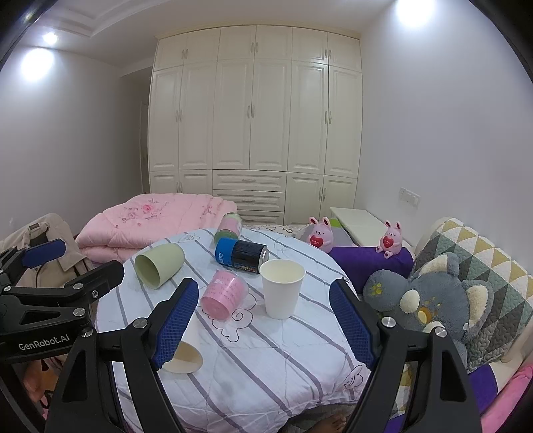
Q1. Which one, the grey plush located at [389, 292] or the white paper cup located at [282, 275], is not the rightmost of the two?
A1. the white paper cup

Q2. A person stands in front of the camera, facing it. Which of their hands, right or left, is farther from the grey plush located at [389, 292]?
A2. right

